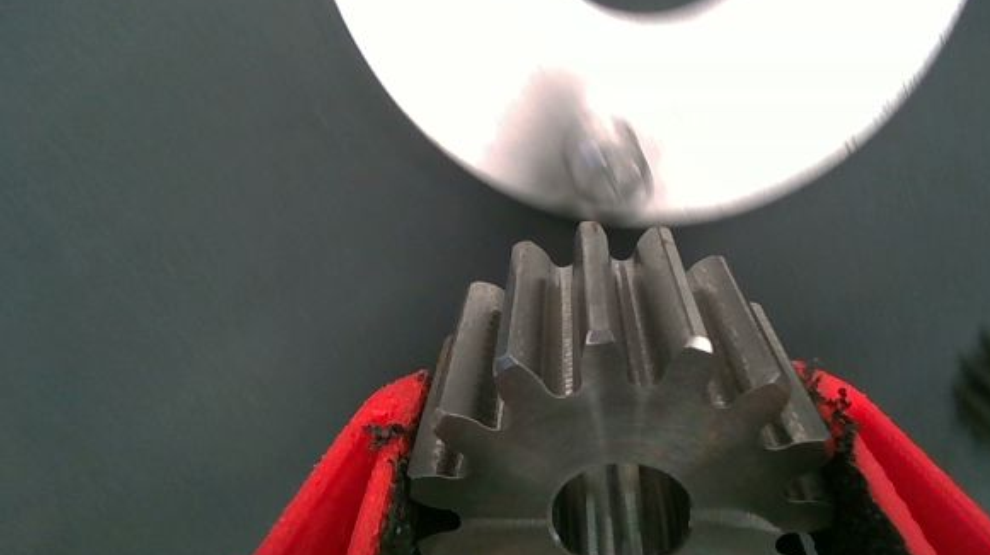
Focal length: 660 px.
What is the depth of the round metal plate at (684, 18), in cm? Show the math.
Actual size ≈ 12.7 cm
Edges: (345, 18), (955, 18)
Size in pixels = 955 - 345 = 610 px
Depth = focal length × actual size / size in pixels = 660 × 12.7 / 610 = 13.7 cm
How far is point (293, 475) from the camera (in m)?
0.173
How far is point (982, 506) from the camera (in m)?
0.181
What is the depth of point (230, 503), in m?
0.175
